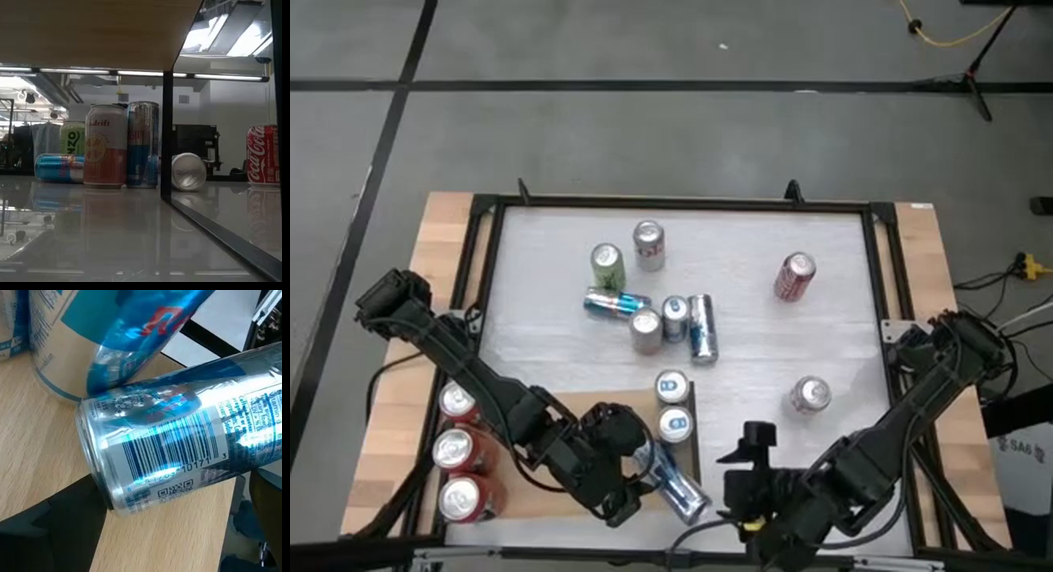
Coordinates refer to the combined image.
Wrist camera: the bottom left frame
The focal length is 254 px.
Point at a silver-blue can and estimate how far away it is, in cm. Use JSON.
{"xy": [230, 424], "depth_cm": 8.7}
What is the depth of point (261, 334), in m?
0.486
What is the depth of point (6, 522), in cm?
6.2
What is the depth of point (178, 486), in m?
0.089
